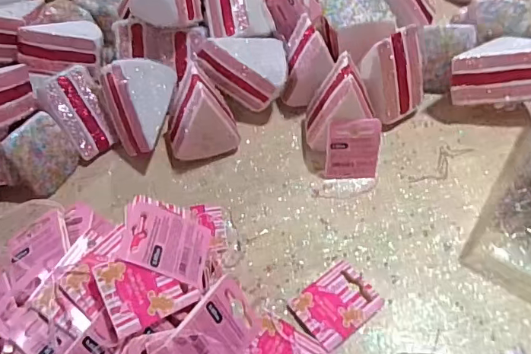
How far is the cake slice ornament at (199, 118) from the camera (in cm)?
42.4
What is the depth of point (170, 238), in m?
0.303
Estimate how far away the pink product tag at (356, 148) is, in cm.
40.1
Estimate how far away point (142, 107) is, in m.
0.418
